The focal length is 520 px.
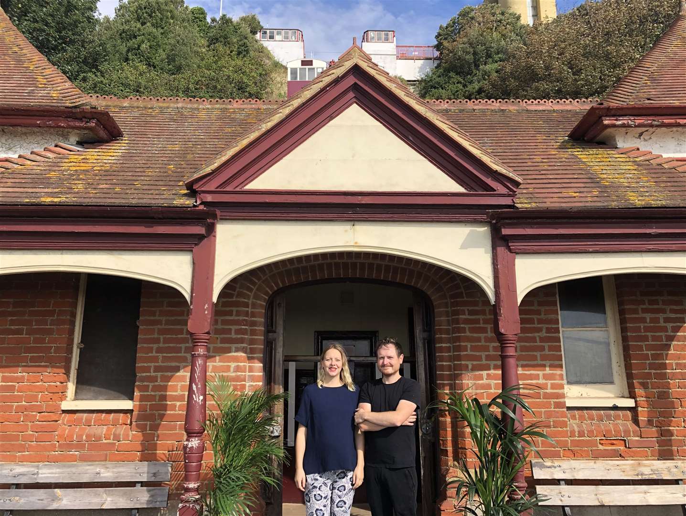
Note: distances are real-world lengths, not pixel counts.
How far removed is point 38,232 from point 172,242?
134 cm

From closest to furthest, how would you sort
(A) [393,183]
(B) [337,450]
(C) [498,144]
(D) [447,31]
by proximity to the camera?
(B) [337,450] → (A) [393,183] → (C) [498,144] → (D) [447,31]

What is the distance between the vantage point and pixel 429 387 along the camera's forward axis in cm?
659

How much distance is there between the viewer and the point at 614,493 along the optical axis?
5.52 metres

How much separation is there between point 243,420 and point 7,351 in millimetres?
3309

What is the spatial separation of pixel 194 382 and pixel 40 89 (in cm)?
582

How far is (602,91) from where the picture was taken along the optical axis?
72.4 ft

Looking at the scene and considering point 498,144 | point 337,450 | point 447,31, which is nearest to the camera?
point 337,450

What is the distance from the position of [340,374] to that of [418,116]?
298 cm

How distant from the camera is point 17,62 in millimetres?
8648

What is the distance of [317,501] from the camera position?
3871 millimetres

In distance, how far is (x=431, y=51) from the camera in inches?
1815

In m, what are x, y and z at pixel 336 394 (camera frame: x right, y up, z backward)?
(-0.05, -1.06, -4.02)

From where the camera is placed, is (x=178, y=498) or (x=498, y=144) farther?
(x=498, y=144)

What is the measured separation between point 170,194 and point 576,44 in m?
24.0

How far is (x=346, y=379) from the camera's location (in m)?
4.12

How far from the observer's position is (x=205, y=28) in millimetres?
36688

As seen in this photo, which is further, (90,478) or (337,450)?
(90,478)

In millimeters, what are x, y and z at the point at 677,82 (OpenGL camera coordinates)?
(5359, 2815, -8273)

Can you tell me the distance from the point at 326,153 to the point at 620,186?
3.44 metres

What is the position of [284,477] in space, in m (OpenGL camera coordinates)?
(-1.04, -3.85, -9.06)

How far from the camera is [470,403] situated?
479 centimetres

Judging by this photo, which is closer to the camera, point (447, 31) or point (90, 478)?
point (90, 478)
